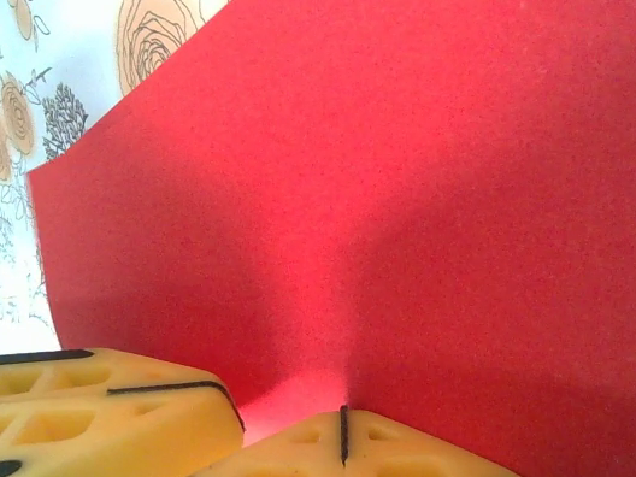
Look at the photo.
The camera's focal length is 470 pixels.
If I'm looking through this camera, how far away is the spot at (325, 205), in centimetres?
Approximately 8.2cm.
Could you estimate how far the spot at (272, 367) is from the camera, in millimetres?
Approximately 106mm.
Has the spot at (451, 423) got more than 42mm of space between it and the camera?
Yes.
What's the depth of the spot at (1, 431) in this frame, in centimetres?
Approximately 8.0cm.
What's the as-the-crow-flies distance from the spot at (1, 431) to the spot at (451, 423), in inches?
Approximately 3.0in.
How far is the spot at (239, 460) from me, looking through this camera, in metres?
Approximately 0.070m.
